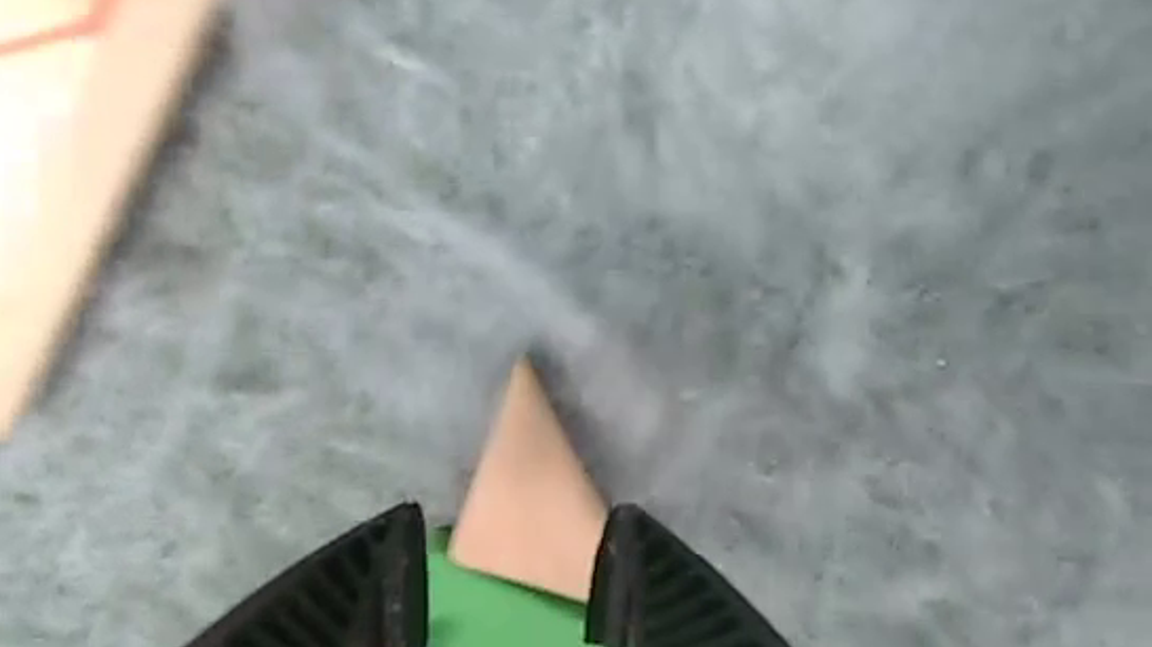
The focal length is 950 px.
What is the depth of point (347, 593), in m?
0.110
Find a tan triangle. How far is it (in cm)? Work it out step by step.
Pixel: (526, 479)
Edges: (479, 457), (603, 498)
Size in pixels = sqrt((603 - 479)^2 + (498 - 457)^2) = 131 px
True size: about 2.1 cm
Depth = focal length * true size / size in pixels = 950 * 2.1 / 131 = 15.2 cm
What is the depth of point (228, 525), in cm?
16.2
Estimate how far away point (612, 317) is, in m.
0.143
